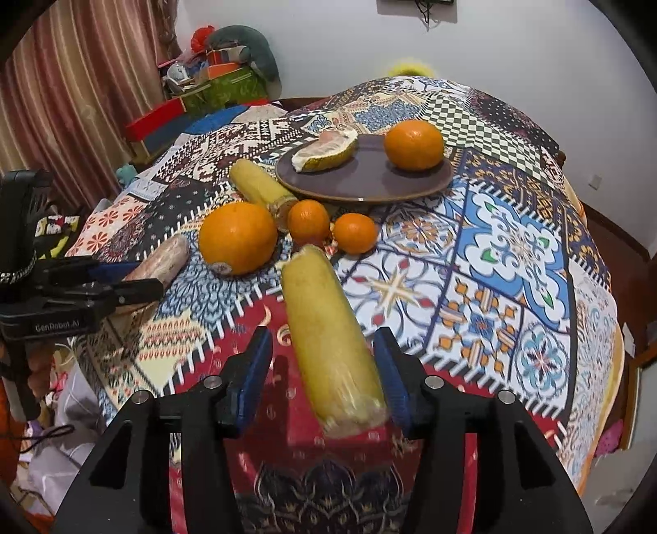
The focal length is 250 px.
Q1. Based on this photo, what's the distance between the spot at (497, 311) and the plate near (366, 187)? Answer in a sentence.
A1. The estimated distance from the plate near (366, 187) to the spot at (497, 311) is 16.9 cm.

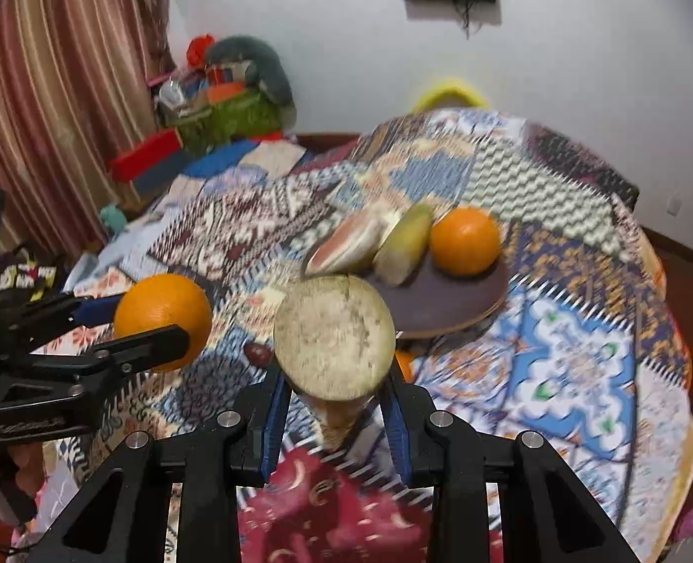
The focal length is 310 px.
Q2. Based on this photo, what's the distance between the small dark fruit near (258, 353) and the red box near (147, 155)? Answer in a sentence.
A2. The estimated distance from the red box near (147, 155) to the small dark fruit near (258, 353) is 105.8 cm.

